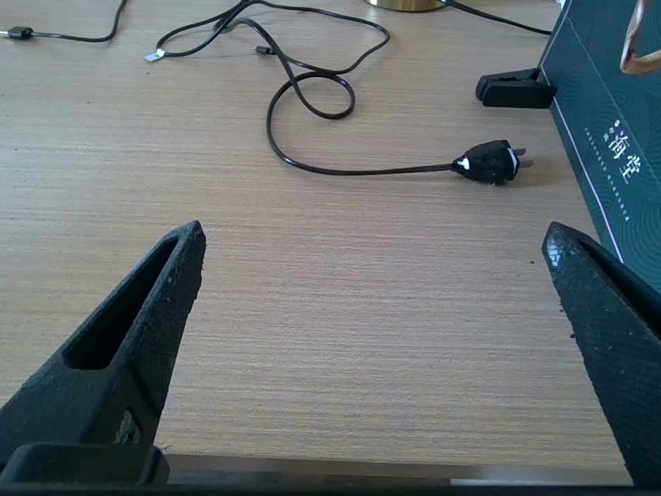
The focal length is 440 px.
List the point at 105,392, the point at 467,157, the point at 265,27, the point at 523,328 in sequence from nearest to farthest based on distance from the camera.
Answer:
the point at 105,392 → the point at 523,328 → the point at 467,157 → the point at 265,27

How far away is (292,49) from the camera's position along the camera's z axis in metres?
0.433

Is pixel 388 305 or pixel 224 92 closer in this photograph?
pixel 388 305

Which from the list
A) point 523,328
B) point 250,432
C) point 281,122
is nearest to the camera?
point 250,432

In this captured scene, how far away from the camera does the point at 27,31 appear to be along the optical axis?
0.430 meters

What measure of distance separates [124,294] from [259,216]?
233 mm

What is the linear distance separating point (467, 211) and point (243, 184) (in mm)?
167

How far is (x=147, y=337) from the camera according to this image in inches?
3.16

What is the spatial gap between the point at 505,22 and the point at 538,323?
1.139ft

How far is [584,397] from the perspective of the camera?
249 mm

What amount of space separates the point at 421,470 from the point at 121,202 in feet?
0.863

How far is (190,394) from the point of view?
0.806 feet

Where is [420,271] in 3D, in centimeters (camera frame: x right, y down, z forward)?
(6.0, 1.5, 29.4)

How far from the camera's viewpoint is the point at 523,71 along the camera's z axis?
38.6cm

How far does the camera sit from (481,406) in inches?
9.64

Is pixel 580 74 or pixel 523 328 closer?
pixel 523 328

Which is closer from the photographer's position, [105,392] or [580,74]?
[105,392]

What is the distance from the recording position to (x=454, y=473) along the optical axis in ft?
0.739

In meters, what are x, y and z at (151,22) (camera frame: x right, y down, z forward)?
(-0.183, -0.231, 0.455)

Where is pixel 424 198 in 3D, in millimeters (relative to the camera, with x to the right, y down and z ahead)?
(70, -37, 329)

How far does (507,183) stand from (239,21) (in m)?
0.317

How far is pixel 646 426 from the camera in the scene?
0.251 feet

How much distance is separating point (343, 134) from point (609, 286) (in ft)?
0.981
